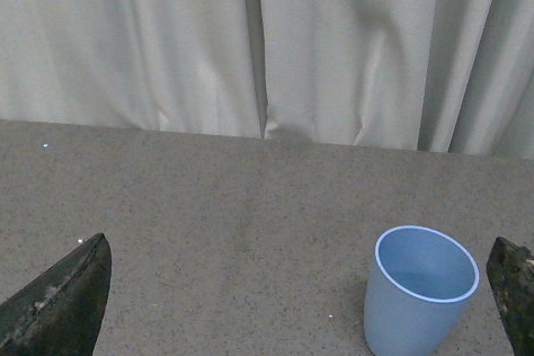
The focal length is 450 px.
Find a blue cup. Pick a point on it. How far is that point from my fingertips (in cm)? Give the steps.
Where the fingertips would meet: pixel (299, 250), depth ~ 10.2 cm
Blue cup: pixel (418, 299), depth ~ 31.3 cm
Ahead = object depth - fingertip depth = 31.3 - 10.2 = 21.1 cm
Right of the fingertips ~ 10.4 cm
Down from the fingertips ~ 7.3 cm
Straight-line distance = sqrt(ahead**2 + right**2 + down**2) = sqrt(21.1**2 + 10.4**2 + 7.3**2) = 24.6 cm
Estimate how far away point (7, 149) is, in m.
0.629
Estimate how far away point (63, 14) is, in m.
0.590
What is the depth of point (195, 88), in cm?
64.5
